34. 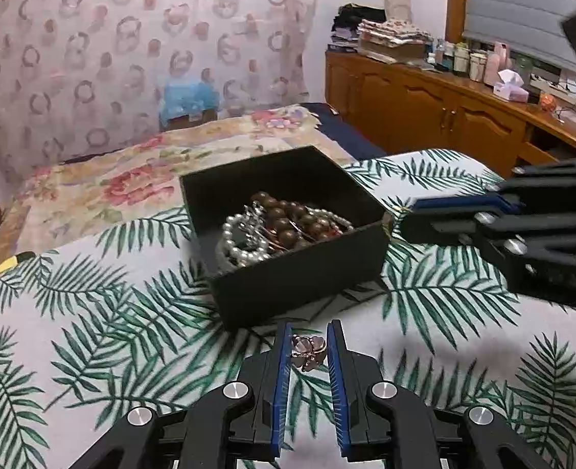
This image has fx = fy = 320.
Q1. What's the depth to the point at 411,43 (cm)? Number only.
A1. 139.8

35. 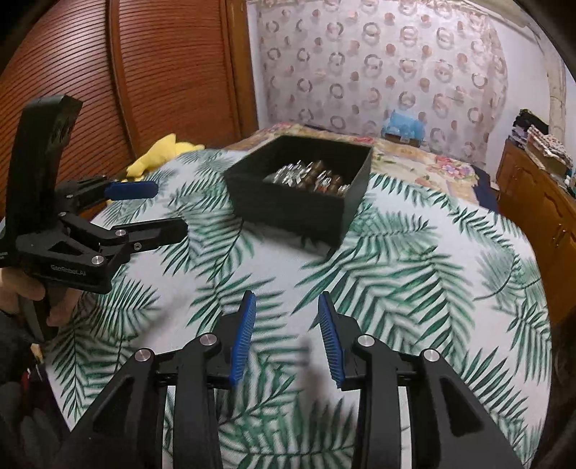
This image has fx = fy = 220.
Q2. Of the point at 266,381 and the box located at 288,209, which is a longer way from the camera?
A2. box located at 288,209

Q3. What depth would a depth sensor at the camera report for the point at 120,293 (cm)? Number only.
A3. 18.0

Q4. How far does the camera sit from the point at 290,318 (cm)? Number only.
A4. 15.8

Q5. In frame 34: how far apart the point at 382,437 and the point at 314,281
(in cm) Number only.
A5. 14.4

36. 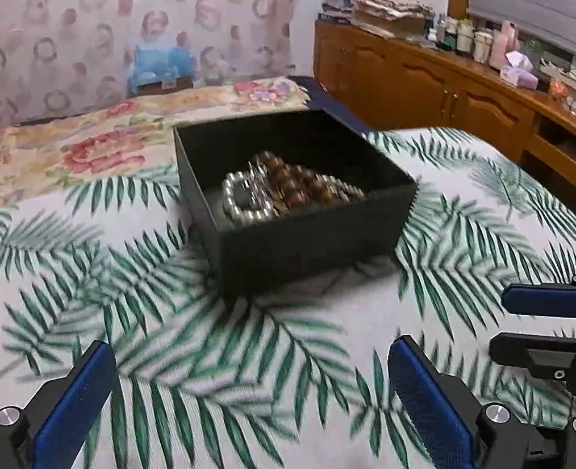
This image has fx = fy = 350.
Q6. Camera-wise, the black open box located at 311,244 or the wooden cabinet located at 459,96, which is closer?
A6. black open box

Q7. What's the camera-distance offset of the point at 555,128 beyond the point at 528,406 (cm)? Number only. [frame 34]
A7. 64.9

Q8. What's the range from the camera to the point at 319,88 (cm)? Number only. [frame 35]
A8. 167.7

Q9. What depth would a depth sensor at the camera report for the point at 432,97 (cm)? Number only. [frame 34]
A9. 130.5

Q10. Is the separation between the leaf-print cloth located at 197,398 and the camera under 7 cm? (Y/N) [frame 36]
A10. N

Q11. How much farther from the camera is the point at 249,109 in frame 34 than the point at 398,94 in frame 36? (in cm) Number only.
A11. 44.4

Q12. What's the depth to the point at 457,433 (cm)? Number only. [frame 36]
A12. 6.7

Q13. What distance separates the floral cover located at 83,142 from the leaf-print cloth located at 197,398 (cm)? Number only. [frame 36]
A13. 109.7

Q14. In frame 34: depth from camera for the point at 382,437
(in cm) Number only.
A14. 6.2

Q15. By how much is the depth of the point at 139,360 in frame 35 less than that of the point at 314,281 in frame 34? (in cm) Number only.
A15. 14.9

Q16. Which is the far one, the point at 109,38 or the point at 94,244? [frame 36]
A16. point at 109,38

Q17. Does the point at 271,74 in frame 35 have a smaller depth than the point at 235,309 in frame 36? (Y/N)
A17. N

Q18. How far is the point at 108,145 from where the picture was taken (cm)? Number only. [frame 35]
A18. 64.5

